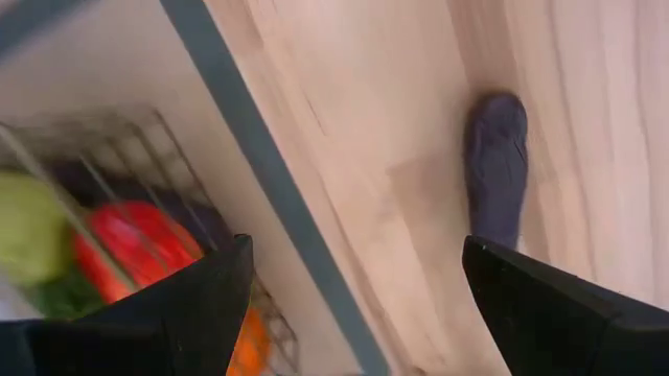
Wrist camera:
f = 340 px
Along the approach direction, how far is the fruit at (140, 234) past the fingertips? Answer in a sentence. The along-axis distance from the fingertips to the fruit at (140, 234) works out to 7.7 centimetres.
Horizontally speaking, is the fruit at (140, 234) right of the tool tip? no
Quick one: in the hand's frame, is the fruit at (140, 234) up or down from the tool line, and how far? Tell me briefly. You'd move 3.5 centimetres down.
